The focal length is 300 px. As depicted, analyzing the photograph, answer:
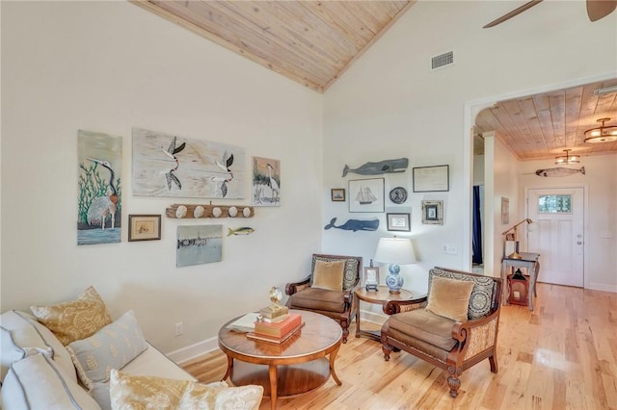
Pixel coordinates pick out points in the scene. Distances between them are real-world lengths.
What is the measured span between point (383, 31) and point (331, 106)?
119 cm

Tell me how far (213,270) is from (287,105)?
7.79 ft

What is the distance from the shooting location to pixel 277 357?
2.03 metres

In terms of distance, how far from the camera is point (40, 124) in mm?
2174

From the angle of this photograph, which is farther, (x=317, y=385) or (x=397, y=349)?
(x=397, y=349)

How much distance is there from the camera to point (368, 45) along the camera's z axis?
4180mm

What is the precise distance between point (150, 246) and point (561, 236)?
7607 millimetres

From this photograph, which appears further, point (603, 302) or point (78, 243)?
point (603, 302)

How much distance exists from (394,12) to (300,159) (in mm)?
2227

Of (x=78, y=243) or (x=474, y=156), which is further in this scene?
(x=474, y=156)

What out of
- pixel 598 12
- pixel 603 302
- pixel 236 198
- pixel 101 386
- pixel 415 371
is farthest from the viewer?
pixel 603 302

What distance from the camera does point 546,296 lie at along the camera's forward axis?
5426 mm

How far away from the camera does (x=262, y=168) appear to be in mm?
3740

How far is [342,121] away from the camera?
4.46 metres

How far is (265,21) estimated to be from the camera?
3311 mm

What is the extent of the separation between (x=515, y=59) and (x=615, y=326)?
12.1 feet

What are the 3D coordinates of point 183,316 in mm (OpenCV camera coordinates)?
(-1235, 1102, 2990)

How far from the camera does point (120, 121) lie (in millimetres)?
2570

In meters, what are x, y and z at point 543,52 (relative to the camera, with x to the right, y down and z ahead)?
(2.29, -1.49, 2.95)

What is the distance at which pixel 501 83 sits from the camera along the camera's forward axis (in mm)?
3184

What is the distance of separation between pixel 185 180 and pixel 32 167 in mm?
1125

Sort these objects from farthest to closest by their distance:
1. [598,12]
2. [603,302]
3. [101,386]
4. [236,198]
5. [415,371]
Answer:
[603,302]
[236,198]
[415,371]
[598,12]
[101,386]

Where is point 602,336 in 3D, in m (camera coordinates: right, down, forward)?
(3.49, 1.56, 3.59)
